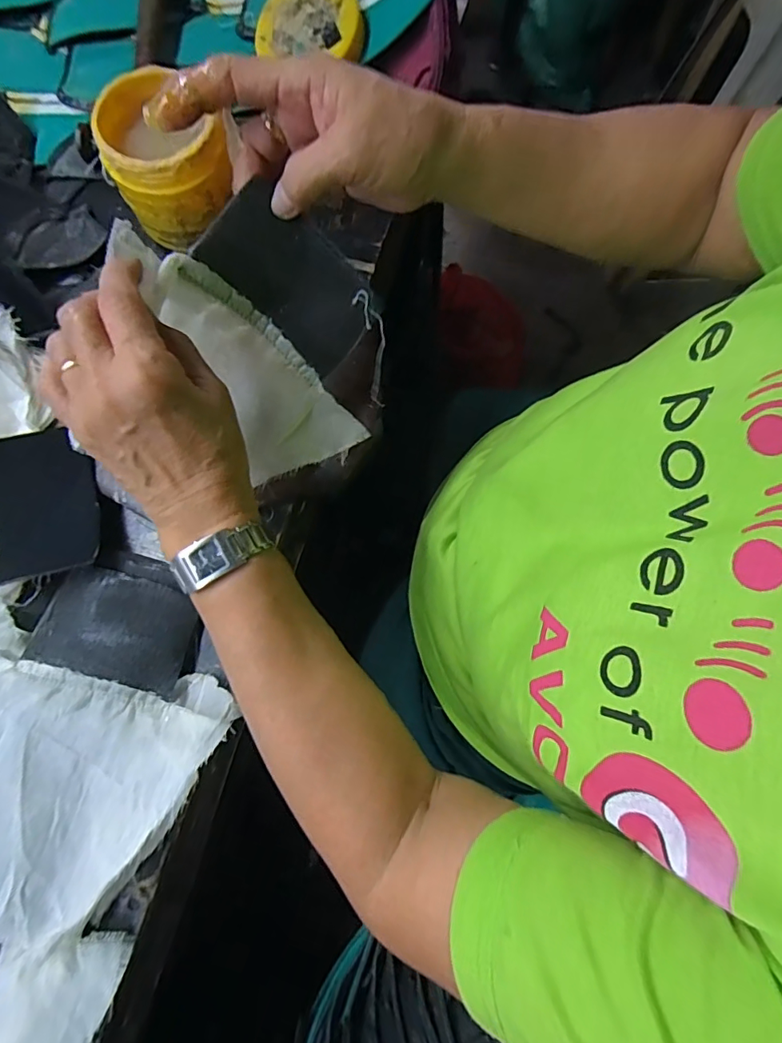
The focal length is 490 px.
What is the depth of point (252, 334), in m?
0.30
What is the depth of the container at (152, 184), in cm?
37.7
